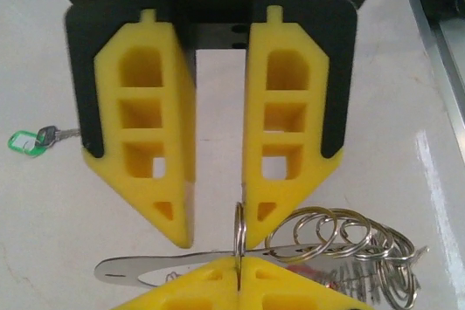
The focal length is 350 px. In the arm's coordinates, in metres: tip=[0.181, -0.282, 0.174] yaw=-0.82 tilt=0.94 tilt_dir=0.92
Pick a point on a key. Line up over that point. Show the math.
Key: at (49, 134)
Going straight down, the gripper lands at: (295, 303)
Offset right in the image ≈ -0.229 m
Offset up in the image ≈ 0.156 m
Image right, in the arm's axes = (cos(yaw), sin(yaw)) = (cos(-0.82), sin(-0.82)) = (0.682, -0.731)
Image up, in the arm's axes = (-sin(yaw), cos(yaw)) = (0.731, 0.682)
Move = offset right × image right + offset up × image up = -0.229 × (0.682, -0.731) + 0.156 × (0.731, 0.682) = (-0.042, 0.274) m
Goal = tip + move = (0.181, -0.282) + (-0.042, 0.274) = (0.139, -0.008) m
Length of the move = √((-0.042)² + 0.274²) = 0.277 m
Lined up to begin with (within 0.02 m)? 0.277 ≥ 0.02, so no
